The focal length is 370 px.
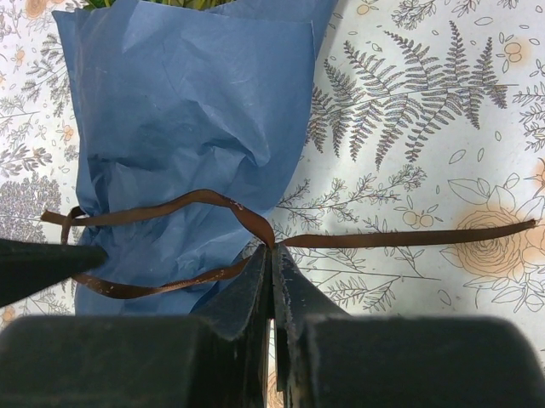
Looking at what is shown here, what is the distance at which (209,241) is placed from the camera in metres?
0.205

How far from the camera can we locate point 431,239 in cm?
23.7

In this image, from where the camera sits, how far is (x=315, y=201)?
0.271 meters

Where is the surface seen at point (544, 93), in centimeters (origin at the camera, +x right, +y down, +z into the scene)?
(16.6, -6.7, 22.2)

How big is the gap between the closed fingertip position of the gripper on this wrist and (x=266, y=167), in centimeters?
7.6

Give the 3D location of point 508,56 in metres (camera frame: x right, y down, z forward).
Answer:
(0.151, -0.094, 0.232)

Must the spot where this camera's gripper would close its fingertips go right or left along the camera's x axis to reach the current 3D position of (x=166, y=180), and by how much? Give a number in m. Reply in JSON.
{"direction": "left", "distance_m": 0.070}

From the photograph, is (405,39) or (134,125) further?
(405,39)

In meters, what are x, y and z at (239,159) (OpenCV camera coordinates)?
(-0.019, -0.026, 0.218)

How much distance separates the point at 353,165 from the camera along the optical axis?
26.3 cm

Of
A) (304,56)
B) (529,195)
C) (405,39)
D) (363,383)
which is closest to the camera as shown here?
(363,383)

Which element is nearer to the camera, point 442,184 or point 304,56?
point 304,56

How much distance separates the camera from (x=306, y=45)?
195 millimetres

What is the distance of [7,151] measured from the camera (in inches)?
16.73

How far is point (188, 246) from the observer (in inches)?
8.42

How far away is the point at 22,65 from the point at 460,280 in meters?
0.507

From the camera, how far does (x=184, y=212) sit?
0.235 metres

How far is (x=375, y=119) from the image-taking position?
26.1 cm

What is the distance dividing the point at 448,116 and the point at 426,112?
14 millimetres

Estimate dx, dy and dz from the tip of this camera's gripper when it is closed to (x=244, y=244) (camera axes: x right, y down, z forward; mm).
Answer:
(-15, 2, 54)

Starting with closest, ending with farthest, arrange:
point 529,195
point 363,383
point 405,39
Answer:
point 363,383 → point 529,195 → point 405,39

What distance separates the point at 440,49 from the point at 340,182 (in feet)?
0.369

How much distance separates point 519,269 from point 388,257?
0.248ft

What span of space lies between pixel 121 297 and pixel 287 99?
15.1cm

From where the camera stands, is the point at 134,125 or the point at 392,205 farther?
the point at 392,205

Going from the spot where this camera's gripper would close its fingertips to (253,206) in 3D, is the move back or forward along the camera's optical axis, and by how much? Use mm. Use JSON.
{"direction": "forward", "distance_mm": 75}

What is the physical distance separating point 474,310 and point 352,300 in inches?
2.96
